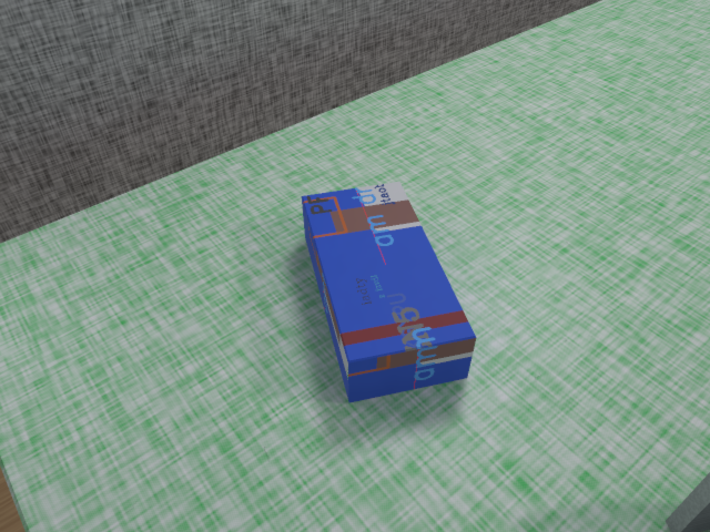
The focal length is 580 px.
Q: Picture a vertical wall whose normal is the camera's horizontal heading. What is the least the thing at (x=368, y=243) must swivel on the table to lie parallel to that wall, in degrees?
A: 77
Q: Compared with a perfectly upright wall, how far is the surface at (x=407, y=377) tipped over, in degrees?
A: 0
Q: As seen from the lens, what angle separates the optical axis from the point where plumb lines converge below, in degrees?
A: 45
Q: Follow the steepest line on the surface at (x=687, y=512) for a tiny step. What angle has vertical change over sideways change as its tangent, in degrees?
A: 90
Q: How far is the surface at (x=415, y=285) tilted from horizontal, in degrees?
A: 0
